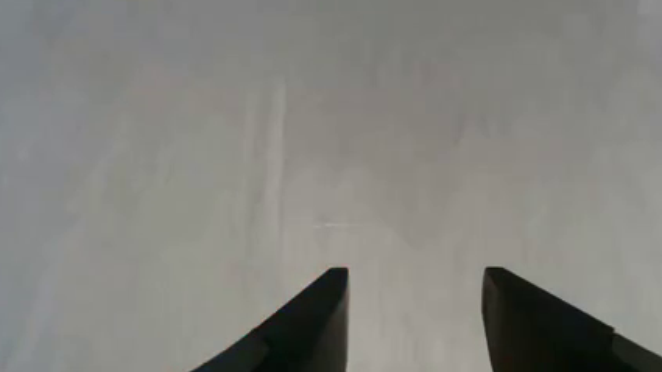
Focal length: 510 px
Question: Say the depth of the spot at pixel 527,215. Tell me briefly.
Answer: Maybe 19.1 centimetres.

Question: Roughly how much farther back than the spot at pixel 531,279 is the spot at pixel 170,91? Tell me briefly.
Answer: About 10.1 centimetres further away.

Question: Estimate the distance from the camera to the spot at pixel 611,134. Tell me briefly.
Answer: Roughly 20.8 centimetres from the viewpoint.

